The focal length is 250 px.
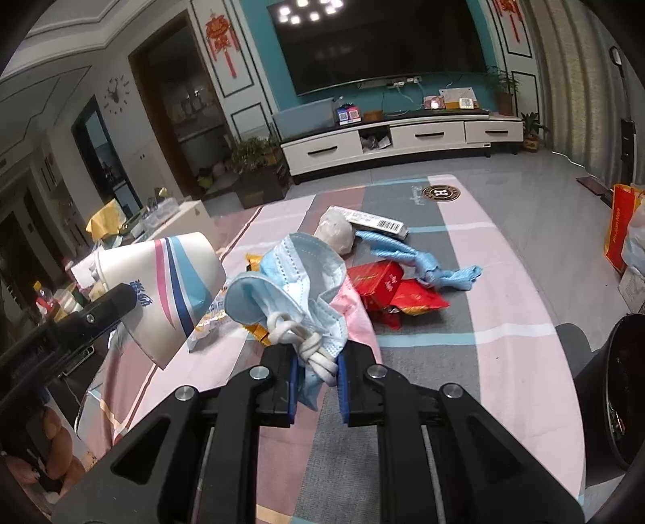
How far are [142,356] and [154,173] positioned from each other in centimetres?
306.2

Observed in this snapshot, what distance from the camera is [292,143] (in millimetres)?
1782

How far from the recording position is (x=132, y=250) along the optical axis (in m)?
0.135

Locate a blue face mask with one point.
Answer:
[290,282]

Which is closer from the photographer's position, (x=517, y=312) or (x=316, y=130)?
(x=517, y=312)

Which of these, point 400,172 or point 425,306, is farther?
point 400,172

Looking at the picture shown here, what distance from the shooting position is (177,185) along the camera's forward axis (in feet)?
8.490

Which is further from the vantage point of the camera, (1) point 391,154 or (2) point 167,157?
(2) point 167,157

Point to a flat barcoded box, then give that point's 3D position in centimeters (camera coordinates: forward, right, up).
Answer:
(375,220), at (37.3, 8.6, 6.4)

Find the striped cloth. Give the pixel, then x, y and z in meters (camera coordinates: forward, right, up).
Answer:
(504, 363), at (0.181, 0.184, -0.101)

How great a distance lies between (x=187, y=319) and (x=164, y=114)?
10.822 ft

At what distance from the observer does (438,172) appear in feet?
4.971

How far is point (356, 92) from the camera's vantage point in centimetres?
169.3

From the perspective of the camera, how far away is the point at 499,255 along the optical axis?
0.947ft

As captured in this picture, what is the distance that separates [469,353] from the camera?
20.7 cm

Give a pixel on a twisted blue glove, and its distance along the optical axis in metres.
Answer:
[419, 258], 0.251 metres

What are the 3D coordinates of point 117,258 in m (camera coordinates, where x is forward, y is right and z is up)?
(0.127, -0.137, 0.002)

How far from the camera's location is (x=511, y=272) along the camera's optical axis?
0.851ft

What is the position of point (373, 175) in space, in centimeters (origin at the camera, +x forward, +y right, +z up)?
(173.2, 39.8, 63.8)

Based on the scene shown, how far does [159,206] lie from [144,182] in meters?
3.044

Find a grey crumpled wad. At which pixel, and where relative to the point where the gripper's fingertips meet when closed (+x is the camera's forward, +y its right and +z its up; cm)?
[335, 234], offset (22.5, 2.1, 7.6)

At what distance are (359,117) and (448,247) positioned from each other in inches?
67.44

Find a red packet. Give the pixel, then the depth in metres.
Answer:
(391, 290), 0.253 metres
